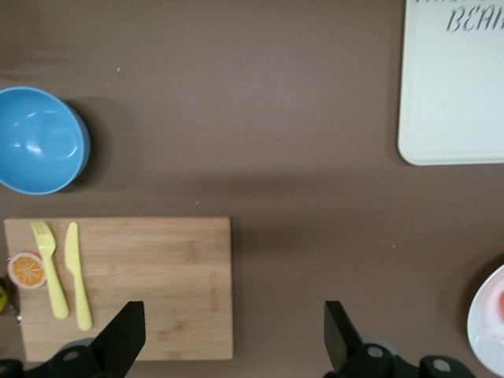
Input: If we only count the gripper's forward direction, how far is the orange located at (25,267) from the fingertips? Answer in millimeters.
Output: about 281 mm
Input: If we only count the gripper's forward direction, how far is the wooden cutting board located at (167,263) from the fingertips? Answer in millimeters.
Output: about 288 mm
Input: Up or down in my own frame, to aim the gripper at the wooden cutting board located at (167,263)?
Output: down
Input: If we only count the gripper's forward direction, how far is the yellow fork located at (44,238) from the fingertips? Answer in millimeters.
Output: about 274 mm
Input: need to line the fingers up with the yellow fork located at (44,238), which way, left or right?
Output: left
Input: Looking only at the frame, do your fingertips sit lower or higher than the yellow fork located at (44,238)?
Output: lower
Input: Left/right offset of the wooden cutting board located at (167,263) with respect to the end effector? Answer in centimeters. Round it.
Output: left by 12 cm
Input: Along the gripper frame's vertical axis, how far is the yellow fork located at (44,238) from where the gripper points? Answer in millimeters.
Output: down by 29 mm
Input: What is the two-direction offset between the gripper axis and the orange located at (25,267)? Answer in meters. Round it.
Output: left by 0.33 m, down by 0.07 m
